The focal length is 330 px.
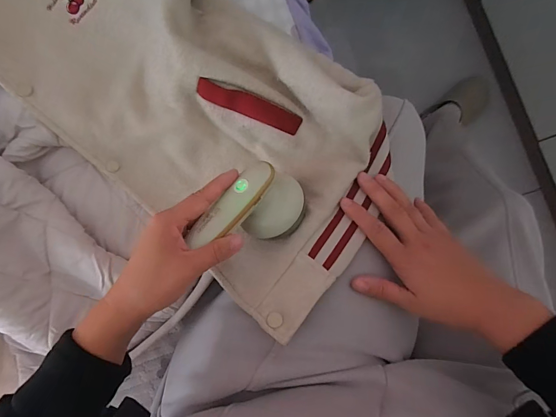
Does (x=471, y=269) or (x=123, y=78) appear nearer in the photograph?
(x=471, y=269)

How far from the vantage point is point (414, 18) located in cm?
118.6

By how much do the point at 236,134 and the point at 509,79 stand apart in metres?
0.94

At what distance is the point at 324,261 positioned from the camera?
13.07 inches

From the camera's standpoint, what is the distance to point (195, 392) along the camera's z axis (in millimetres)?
329

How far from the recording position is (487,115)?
102.2cm

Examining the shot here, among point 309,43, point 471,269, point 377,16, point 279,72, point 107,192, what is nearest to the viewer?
point 471,269

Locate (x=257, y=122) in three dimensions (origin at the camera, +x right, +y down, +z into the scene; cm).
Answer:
(-2.4, -9.7, 37.4)

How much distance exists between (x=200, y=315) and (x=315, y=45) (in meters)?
0.39

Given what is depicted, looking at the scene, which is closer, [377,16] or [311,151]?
[311,151]

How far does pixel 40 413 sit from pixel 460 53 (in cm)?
129.9

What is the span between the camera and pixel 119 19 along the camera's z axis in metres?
0.38

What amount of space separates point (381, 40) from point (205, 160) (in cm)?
118.0

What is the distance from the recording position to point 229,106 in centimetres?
36.4

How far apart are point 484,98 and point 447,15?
30.5 cm

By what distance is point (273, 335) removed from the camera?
1.021ft

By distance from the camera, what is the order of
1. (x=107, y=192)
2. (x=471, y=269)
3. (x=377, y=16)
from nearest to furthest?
(x=471, y=269), (x=107, y=192), (x=377, y=16)

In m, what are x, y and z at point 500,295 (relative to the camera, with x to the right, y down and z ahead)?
(0.186, 0.074, 0.298)

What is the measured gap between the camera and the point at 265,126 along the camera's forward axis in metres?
0.38

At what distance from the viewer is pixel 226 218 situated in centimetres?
30.0

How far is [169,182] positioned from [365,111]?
237 mm

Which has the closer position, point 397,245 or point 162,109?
point 397,245

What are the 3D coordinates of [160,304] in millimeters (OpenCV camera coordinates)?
(-98, 79, 266)
